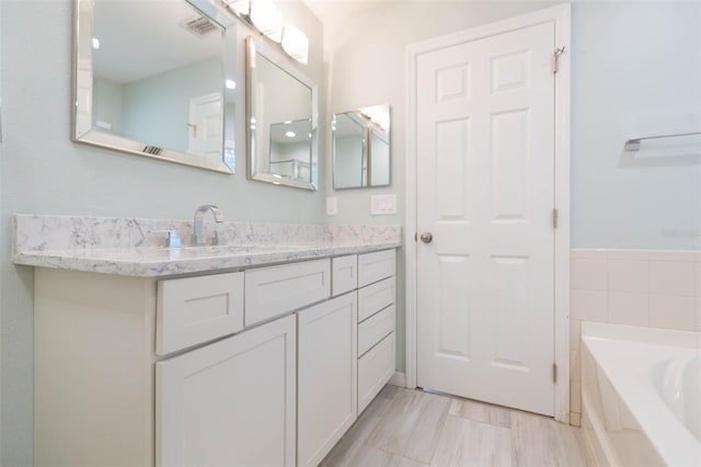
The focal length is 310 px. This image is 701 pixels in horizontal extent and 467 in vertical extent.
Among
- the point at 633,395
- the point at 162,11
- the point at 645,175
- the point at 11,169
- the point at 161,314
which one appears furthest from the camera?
the point at 645,175

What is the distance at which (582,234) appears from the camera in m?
1.54

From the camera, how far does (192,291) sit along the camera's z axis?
67 centimetres

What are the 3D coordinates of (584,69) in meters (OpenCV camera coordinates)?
(1.15, -0.80, 1.54)

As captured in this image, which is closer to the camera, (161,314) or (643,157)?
(161,314)

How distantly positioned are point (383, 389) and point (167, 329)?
158 centimetres

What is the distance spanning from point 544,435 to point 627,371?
549 millimetres

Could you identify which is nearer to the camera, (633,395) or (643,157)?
(633,395)

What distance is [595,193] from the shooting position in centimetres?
152

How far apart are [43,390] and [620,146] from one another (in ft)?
7.64

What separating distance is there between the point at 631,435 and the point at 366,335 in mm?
935

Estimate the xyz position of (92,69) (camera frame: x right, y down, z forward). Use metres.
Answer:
(-0.80, -0.51, 0.98)

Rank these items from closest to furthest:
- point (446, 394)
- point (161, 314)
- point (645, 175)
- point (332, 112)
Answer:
point (161, 314), point (645, 175), point (446, 394), point (332, 112)

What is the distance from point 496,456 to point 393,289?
0.88 metres

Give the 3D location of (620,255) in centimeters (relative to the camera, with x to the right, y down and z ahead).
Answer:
(127, 11, 147)

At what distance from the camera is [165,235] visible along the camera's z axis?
1.16 m

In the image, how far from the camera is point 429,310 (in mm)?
1861

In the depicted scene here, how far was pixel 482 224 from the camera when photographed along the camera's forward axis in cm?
173

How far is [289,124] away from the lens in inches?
72.8

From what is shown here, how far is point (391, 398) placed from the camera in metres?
1.78

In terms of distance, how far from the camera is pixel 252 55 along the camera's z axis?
1.54 metres

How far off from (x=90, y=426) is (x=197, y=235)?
665mm

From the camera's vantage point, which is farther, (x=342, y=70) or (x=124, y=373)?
(x=342, y=70)
